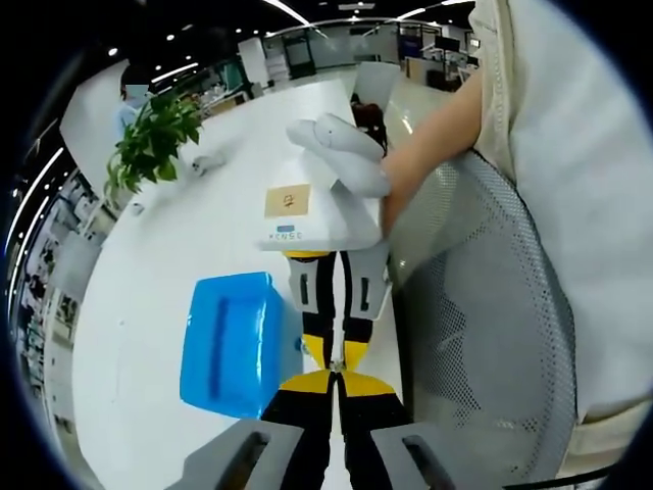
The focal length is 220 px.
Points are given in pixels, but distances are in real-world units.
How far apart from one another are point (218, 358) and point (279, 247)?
23.9 cm

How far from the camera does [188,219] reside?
1.417 feet

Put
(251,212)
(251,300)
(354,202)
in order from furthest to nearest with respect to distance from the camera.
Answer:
1. (251,212)
2. (251,300)
3. (354,202)

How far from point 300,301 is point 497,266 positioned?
0.200 m

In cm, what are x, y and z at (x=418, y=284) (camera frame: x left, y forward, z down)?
(-11.2, 28.3, 2.6)

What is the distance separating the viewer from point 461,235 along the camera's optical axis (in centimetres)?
22.6

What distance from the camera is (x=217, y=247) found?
360 mm

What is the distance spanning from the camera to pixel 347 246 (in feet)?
0.341

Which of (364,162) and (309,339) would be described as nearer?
(364,162)

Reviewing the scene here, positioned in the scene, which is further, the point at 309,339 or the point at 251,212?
the point at 251,212

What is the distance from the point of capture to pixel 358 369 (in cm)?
22.4

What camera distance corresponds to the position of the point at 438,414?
0.184 meters

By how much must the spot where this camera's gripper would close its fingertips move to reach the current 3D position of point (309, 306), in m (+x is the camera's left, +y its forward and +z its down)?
(0.028, 0.066, -0.023)

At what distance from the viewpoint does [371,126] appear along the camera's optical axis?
852mm

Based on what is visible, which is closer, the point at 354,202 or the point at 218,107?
the point at 354,202

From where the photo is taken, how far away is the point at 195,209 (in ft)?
1.469

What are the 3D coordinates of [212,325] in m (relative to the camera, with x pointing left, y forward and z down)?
(0.178, 0.260, 0.084)

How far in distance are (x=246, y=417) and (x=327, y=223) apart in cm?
20.2

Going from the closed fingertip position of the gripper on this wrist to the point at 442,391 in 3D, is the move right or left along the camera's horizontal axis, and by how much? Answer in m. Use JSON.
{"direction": "right", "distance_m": 0.120}

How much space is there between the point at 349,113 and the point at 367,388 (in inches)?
31.02

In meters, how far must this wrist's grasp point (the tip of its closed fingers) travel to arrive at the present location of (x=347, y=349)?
0.063

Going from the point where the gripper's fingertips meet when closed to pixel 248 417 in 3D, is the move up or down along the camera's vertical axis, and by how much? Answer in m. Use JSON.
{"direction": "down", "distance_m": 0.092}

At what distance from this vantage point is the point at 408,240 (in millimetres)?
311

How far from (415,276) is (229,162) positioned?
618 mm

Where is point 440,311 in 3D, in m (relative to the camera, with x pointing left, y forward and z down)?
(-0.131, 0.248, 0.059)

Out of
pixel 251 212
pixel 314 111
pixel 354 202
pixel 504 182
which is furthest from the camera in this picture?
pixel 314 111

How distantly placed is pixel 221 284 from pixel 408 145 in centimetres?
27.9
